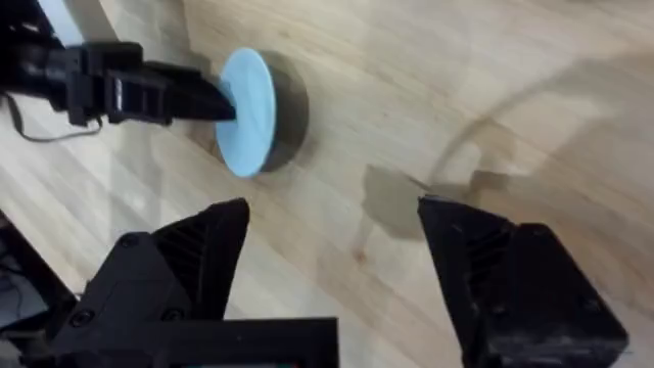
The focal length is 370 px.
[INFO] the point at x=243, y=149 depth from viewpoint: 35.0 cm.
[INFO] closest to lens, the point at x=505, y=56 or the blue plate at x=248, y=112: The point at x=505, y=56.
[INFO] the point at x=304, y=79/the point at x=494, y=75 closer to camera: The point at x=494, y=75.
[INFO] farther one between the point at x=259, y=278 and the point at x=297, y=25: The point at x=259, y=278.
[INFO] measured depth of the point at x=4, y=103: 63.1 cm.
